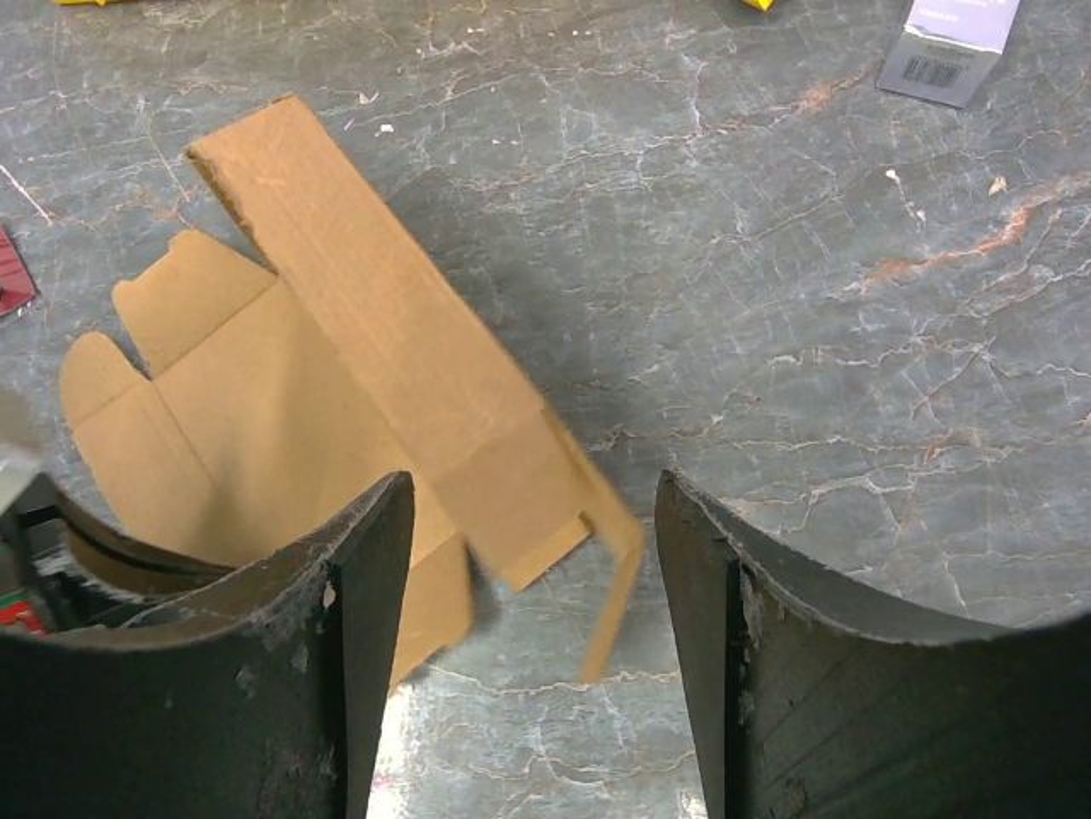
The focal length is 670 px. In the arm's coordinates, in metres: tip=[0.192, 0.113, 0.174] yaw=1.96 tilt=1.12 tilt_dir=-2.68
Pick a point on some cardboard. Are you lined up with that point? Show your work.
Cardboard: at (319, 376)
Where the gripper would land, going straight down: (592, 530)
Gap right in the image ≈ -0.137 m
Gap up in the image ≈ 0.081 m
Image right, in the arm's axes = (cos(yaw), sin(yaw)) = (cos(1.96), sin(1.96)) = (-0.379, 0.925)
Image up, in the arm's axes = (-sin(yaw), cos(yaw)) = (-0.925, -0.379)
Move = gap right * image right + gap up * image up = -0.137 * (-0.379, 0.925) + 0.081 * (-0.925, -0.379) = (-0.023, -0.157) m
New position = tip + move = (0.192, 0.113) + (-0.023, -0.157) = (0.169, -0.044) m
Distance to move = sqrt((-0.023)^2 + (-0.157)^2) = 0.159 m
Lined up (within 0.02 m)? 0.159 >= 0.02, so no
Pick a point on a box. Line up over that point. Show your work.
Box: at (948, 46)
Where the gripper would land, going straight down: (592, 530)
Gap right in the image ≈ 0.171 m
Gap up in the image ≈ 0.209 m
Image right, in the arm's axes = (cos(yaw), sin(yaw)) = (cos(1.96), sin(1.96)) = (-0.379, 0.925)
Image up, in the arm's axes = (-sin(yaw), cos(yaw)) = (-0.925, -0.379)
Move = gap right * image right + gap up * image up = 0.171 * (-0.379, 0.925) + 0.209 * (-0.925, -0.379) = (-0.258, 0.079) m
New position = tip + move = (0.192, 0.113) + (-0.258, 0.079) = (-0.066, 0.192) m
Distance to move = sqrt((-0.258)^2 + 0.079^2) = 0.270 m
Lined up before the move (within 0.02 m)? 0.270 >= 0.02, so no
